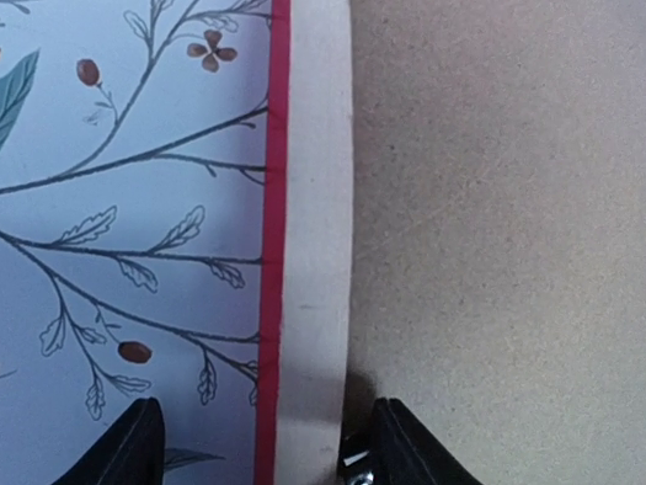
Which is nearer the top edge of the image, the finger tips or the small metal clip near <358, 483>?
the finger tips
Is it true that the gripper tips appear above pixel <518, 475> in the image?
yes
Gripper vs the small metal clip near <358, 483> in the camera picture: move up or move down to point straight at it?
down
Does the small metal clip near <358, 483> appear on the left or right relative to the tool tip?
right
